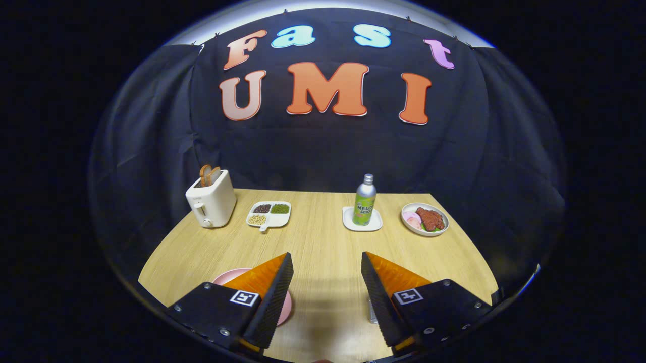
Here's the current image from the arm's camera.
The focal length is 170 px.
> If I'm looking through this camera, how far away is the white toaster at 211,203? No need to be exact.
44 cm
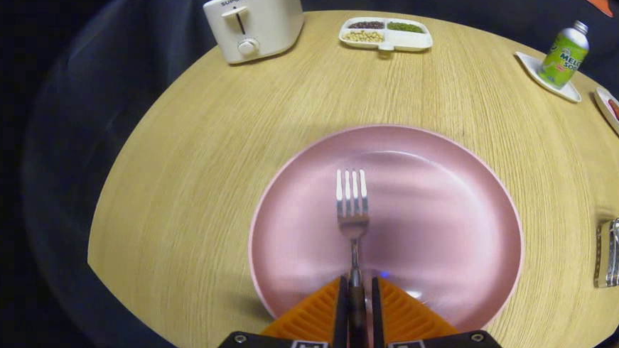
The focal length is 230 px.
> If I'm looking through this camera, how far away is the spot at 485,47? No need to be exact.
29 cm
